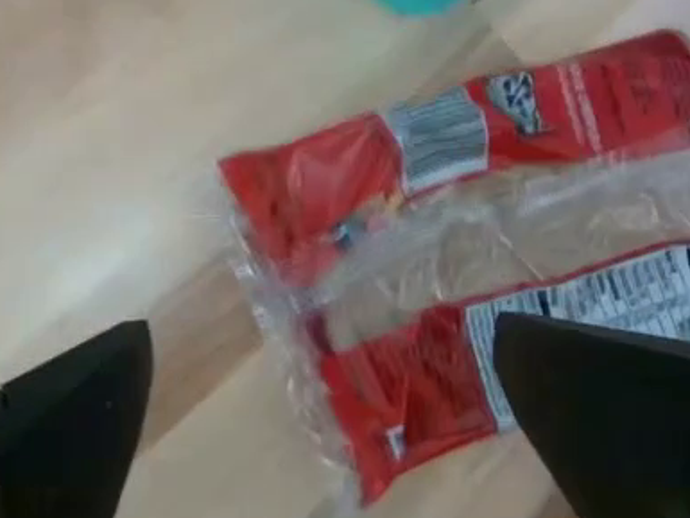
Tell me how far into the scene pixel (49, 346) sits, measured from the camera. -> 14.0 centimetres.
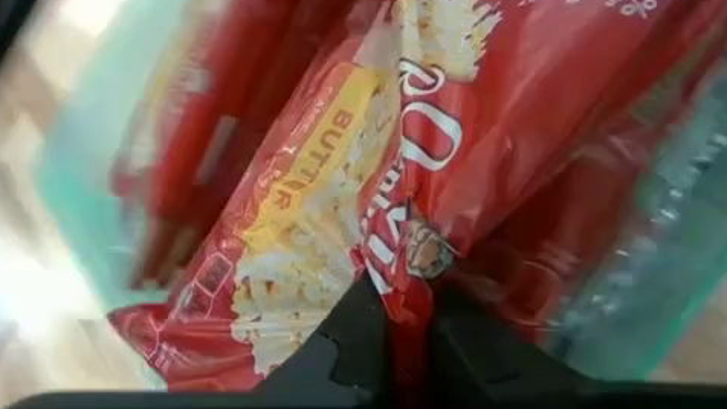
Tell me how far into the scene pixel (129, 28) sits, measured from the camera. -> 38.1 centimetres.
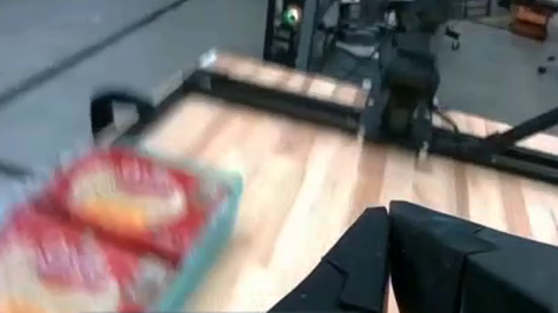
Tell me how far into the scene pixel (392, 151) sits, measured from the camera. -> 75.9 centimetres.
